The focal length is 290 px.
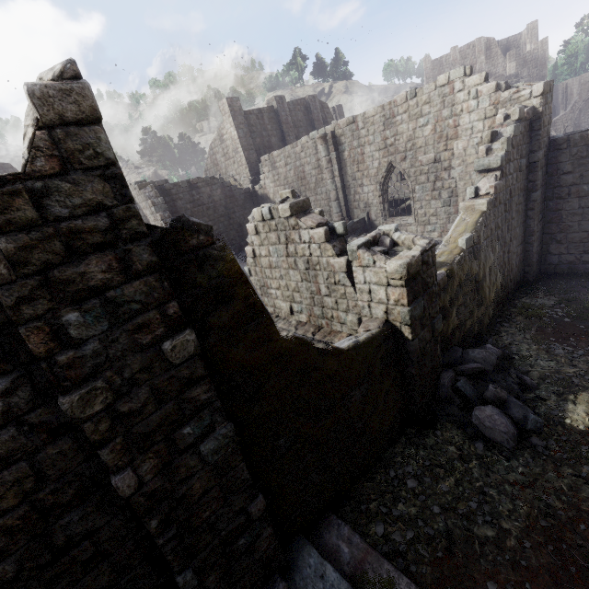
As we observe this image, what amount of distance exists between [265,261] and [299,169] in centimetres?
1277

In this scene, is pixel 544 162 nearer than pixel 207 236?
No

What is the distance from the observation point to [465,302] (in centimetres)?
913

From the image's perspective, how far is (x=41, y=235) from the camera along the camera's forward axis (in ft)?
8.33

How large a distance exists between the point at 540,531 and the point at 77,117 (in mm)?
8567

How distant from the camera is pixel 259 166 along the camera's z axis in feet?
77.5

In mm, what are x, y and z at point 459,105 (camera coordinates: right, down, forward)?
(6920, -7922, 12336)

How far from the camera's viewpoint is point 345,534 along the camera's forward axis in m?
5.52

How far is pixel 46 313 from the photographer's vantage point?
261cm

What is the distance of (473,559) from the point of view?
485 centimetres

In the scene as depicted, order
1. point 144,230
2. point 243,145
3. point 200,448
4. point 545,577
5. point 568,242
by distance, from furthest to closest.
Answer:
point 243,145 → point 568,242 → point 545,577 → point 200,448 → point 144,230

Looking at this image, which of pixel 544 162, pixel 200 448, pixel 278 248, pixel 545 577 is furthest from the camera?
pixel 544 162

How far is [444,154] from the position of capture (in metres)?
13.5

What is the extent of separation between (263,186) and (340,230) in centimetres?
1856

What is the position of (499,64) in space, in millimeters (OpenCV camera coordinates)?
(39894, -44735, 57375)

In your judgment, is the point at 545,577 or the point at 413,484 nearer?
the point at 545,577

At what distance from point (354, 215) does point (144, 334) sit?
57.2 feet

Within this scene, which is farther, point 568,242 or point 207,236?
point 568,242

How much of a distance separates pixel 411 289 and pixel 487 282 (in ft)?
18.3

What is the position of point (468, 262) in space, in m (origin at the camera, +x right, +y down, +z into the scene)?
(5.32, -0.97, 8.98)

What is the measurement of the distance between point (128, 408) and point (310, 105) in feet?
106

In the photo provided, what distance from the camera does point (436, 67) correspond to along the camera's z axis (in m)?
60.3

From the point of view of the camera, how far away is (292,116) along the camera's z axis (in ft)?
91.5
